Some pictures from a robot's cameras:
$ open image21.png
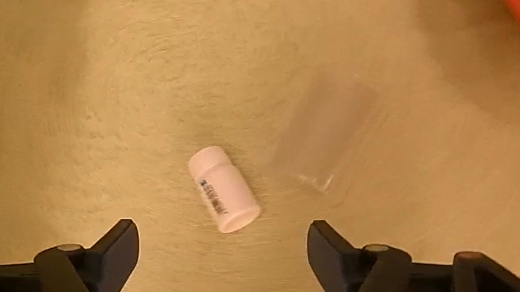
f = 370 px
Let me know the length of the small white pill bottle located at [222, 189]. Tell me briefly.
Best guess, 2.0 inches.
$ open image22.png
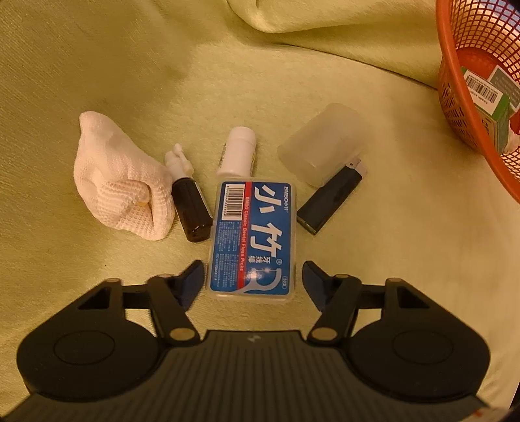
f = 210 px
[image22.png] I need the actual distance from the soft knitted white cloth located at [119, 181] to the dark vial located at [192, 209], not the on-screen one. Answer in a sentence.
I'd say 2.0 inches.
